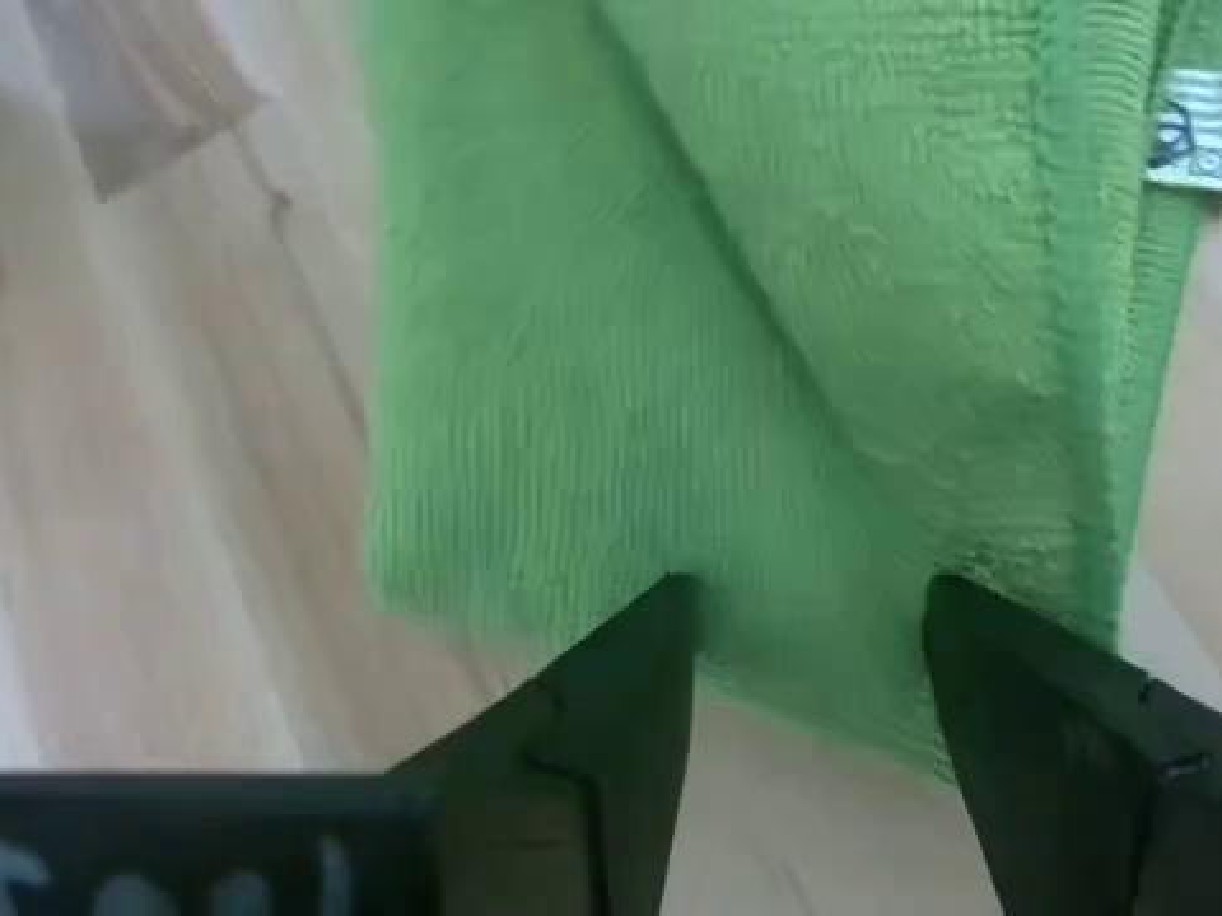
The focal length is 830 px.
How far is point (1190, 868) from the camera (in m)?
0.054
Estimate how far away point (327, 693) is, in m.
0.137
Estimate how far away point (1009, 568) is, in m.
0.102
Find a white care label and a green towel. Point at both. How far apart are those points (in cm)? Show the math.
White care label: at (1207, 110), depth: about 13.3 cm
Green towel: at (790, 245), depth: about 10.1 cm
Gap in the image plane: about 7.6 cm
Depth gap = 13.3 - 10.1 = 3.2 cm
Distance = sqrt(gap in the image plane^2 + depth gap^2) = sqrt(7.6^2 + 3.2^2) = 8.2 cm
